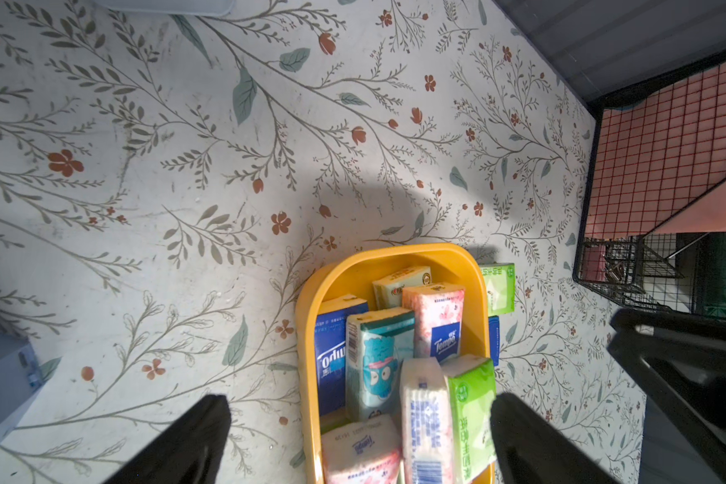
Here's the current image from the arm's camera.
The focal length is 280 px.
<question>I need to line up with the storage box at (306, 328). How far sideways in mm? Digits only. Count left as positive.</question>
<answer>+28</answer>
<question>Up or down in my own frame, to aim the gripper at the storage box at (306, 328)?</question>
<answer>down</answer>
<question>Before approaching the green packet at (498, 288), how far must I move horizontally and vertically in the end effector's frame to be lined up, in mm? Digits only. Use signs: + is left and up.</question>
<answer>[-154, -83]</answer>
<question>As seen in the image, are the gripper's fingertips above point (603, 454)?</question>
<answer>yes</answer>
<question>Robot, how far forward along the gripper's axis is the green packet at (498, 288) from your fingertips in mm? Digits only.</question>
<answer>188</answer>
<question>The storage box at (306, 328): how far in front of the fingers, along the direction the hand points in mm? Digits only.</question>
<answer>62</answer>
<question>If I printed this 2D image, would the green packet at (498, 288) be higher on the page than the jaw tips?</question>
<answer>yes</answer>
